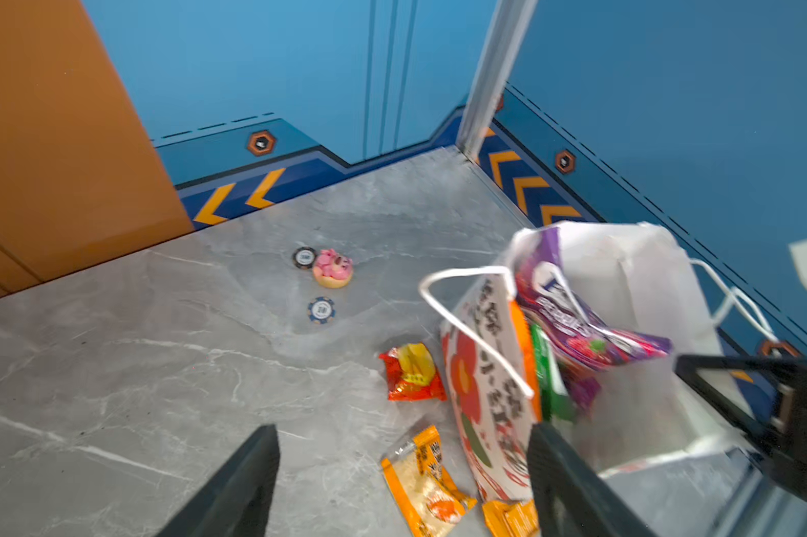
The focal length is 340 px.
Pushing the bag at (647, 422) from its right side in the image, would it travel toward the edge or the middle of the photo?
the middle
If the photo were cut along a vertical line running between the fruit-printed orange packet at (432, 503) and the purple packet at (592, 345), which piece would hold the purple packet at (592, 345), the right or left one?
right
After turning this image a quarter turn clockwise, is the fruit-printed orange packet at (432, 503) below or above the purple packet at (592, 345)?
above
